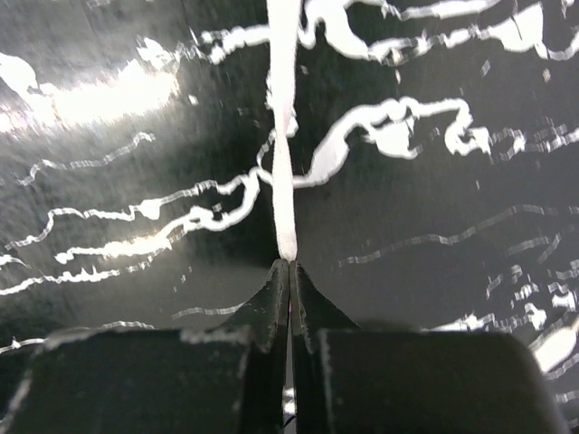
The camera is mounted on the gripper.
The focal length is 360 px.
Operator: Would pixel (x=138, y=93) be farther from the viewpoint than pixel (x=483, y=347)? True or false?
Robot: True.
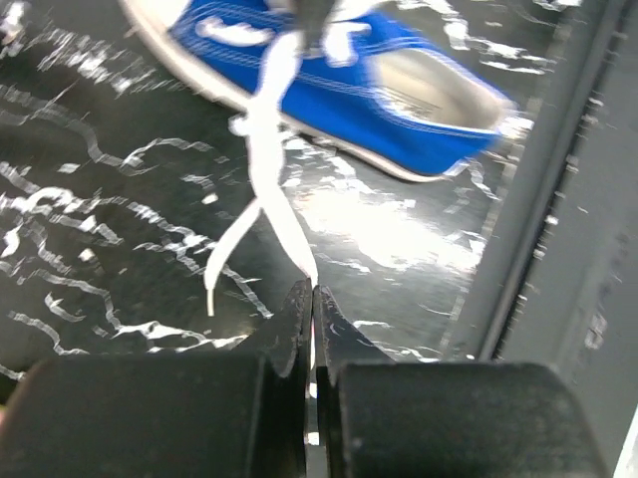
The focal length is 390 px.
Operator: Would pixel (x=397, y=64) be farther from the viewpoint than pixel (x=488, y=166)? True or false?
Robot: False.
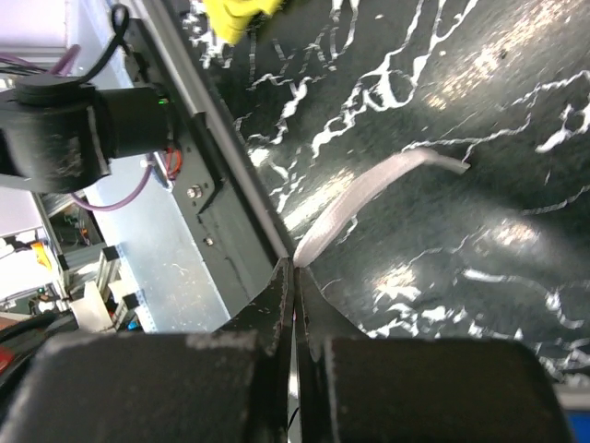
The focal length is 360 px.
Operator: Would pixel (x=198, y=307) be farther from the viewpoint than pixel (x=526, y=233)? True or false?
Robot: True.
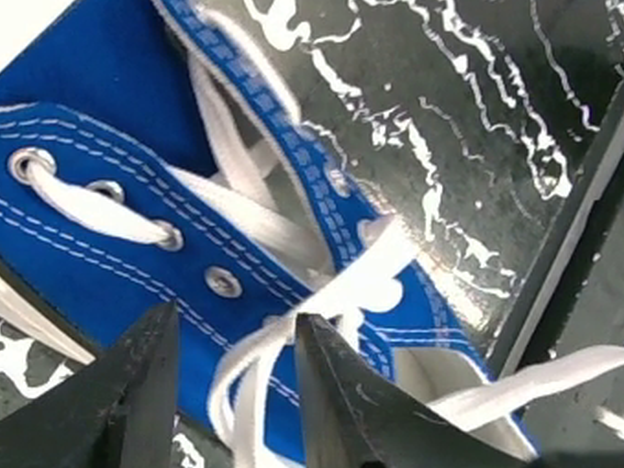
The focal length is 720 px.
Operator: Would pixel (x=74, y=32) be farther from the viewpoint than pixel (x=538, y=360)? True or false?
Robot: False.
